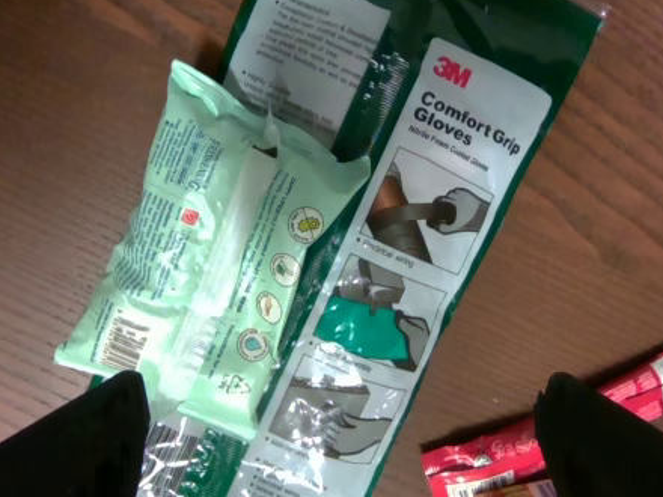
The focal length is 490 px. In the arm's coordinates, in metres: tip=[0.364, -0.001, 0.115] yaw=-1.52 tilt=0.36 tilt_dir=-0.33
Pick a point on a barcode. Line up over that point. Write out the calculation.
Barcode: at (127, 339)
Going straight down, the gripper lands at: (301, 276)
Error right in the image: about -0.066 m
Error up in the image: about -0.020 m
Image right, in the arm's axes = (cos(yaw), sin(yaw)) = (cos(-1.52), sin(-1.52)) = (0.051, -0.999)
Image up, in the arm's axes = (-sin(yaw), cos(yaw)) = (0.999, 0.051)
Move = error right * image right + error up * image up = -0.066 * (0.051, -0.999) + (-0.020) * (0.999, 0.051) = (-0.023, 0.065) m
Goal = tip + move = (0.364, -0.001) + (-0.023, 0.065) = (0.341, 0.064) m
Length of the move = sqrt((-0.023)^2 + 0.065^2) = 0.069 m
Lined up to begin with (within 0.02 m)? 0.069 >= 0.02, so no
